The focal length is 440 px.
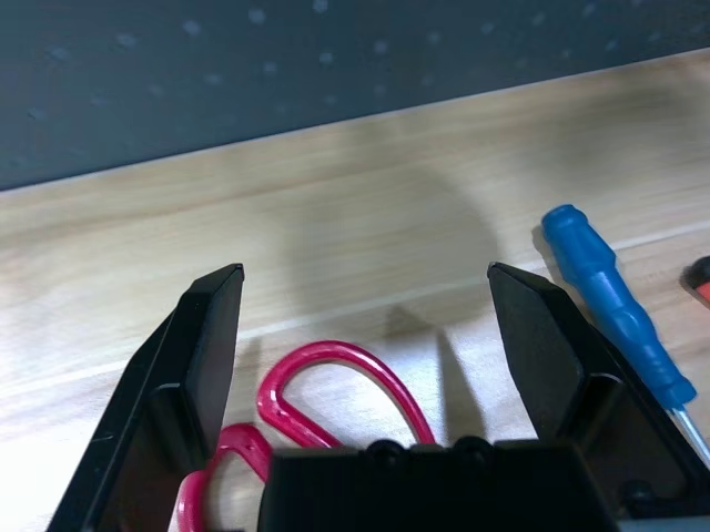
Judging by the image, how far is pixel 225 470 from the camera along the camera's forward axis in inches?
6.35

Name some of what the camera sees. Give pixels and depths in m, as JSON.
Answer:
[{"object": "red-handled scissors", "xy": [334, 382], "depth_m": 0.173}]

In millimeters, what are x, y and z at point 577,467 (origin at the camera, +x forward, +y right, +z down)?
(60, 31, 28)

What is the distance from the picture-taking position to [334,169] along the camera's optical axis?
21.2 cm

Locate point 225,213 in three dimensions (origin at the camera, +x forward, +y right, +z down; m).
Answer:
(0.203, -0.060, -0.025)

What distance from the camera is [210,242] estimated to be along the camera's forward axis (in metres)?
0.198

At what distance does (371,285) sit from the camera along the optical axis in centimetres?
18.9

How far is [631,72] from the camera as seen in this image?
235mm

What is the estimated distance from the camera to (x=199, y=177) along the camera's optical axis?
0.689ft

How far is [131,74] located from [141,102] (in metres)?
0.014

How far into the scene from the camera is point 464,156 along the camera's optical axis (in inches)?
8.44

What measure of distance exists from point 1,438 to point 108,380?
0.044 metres

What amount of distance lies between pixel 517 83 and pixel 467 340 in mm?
144

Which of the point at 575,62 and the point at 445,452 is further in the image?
the point at 575,62

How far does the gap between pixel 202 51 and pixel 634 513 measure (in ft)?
0.617

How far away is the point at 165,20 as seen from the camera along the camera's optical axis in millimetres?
155

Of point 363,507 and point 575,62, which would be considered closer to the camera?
point 363,507
